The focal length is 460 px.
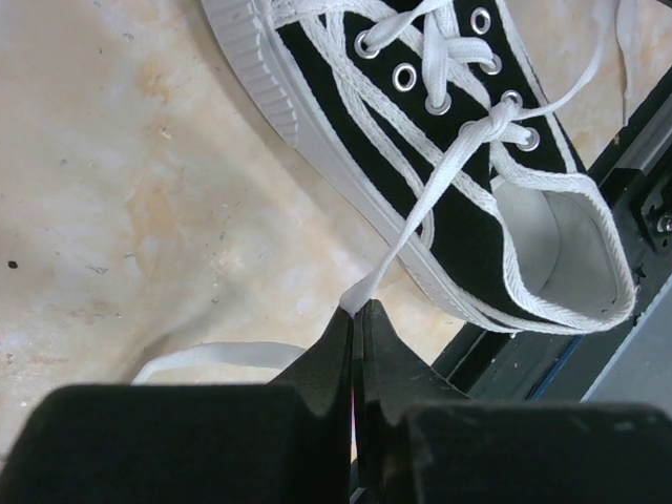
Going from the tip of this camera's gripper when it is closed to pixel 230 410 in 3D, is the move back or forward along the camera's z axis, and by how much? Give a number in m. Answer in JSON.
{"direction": "back", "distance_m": 0.116}

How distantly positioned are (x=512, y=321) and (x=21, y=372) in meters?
0.192

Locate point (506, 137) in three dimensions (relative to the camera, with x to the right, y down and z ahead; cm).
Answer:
(5.9, -4.0, 15.4)

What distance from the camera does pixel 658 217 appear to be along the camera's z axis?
0.321 meters

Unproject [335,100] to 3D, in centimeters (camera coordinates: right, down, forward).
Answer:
(0.0, -5.1, 15.2)

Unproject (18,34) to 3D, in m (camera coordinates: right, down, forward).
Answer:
(-0.098, -0.067, 0.144)

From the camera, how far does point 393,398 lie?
7.4cm

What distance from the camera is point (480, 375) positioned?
29.4 cm

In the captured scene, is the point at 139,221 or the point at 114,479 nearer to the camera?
the point at 114,479

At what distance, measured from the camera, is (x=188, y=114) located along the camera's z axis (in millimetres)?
172

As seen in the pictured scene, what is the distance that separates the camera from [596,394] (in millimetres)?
363

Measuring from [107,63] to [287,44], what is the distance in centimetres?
6.3

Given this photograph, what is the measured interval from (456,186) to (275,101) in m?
0.071

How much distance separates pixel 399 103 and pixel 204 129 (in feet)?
0.249

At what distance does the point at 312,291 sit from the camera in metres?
0.219

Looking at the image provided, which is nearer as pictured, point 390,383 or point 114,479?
point 114,479

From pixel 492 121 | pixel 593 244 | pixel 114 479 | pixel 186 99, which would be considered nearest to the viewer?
pixel 114 479

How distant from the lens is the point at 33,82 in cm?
14.9

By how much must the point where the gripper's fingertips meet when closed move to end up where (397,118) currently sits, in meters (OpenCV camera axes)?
(0.012, -0.065, 0.004)

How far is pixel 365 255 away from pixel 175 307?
9.1cm

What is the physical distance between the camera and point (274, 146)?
0.190 metres

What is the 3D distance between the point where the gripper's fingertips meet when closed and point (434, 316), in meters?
0.123

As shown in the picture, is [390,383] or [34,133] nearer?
[390,383]

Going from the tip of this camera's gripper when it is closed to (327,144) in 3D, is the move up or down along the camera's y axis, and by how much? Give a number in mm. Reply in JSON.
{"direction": "up", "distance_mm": 59}

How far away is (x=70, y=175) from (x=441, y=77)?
131 millimetres

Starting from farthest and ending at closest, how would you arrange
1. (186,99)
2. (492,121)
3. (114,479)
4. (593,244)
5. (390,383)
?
(593,244), (186,99), (492,121), (390,383), (114,479)

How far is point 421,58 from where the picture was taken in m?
0.147
